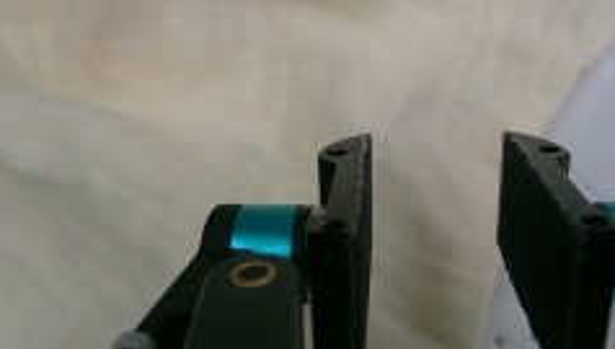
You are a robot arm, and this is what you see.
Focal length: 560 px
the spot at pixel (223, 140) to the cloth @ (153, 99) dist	2.9 cm
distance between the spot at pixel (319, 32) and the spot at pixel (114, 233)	8.2 cm
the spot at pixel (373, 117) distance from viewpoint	15.5 cm
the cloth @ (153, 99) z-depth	17.5 cm
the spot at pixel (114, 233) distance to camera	15.5 cm
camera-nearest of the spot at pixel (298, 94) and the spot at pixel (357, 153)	The spot at pixel (357, 153)
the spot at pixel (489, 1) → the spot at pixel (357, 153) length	9.8 cm
